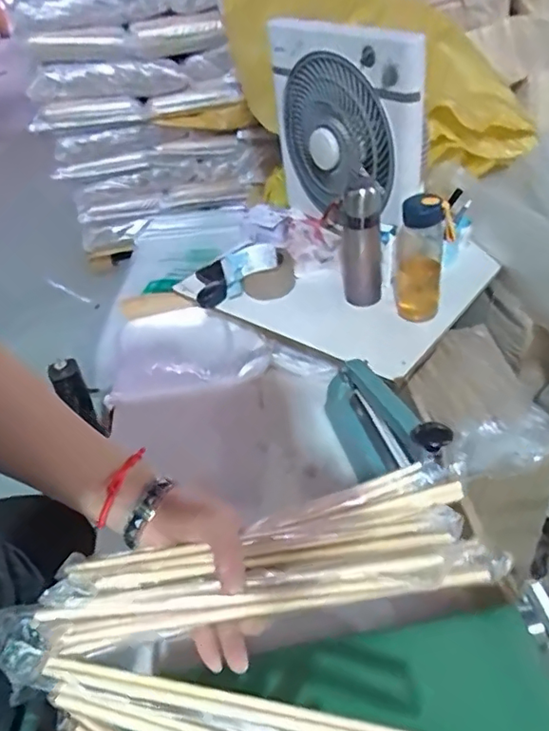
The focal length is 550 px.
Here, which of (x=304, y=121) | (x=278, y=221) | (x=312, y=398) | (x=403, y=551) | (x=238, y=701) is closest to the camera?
(x=238, y=701)

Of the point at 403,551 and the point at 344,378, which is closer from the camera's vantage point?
the point at 403,551

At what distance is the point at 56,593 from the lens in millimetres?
344

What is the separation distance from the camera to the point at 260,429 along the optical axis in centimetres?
98.5

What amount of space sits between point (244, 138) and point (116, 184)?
55.2 cm

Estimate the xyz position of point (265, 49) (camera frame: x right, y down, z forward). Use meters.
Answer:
(-0.023, -0.808, 1.418)

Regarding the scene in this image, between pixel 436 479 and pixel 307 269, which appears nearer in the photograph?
pixel 436 479

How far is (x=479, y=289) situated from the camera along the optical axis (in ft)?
3.926

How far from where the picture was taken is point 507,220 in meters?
1.097

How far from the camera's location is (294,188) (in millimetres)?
1296

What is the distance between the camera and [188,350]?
1216mm

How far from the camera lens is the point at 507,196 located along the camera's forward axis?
110.0cm

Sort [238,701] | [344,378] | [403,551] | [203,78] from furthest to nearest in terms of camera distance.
[203,78] > [344,378] > [403,551] > [238,701]

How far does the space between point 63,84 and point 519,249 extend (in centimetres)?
158.3

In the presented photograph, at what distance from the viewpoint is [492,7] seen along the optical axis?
5.677ft

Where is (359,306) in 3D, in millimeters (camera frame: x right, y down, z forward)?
(167, -117, 1086)

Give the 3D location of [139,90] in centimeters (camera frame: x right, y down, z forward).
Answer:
(-47.3, -96.2, 193.8)

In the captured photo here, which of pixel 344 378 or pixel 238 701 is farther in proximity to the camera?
pixel 344 378

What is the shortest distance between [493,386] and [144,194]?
5.834 feet

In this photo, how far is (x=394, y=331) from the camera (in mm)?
1074

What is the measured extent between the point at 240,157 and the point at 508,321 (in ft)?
5.313

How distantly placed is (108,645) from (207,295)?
2.793ft

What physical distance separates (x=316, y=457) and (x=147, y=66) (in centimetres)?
165.0
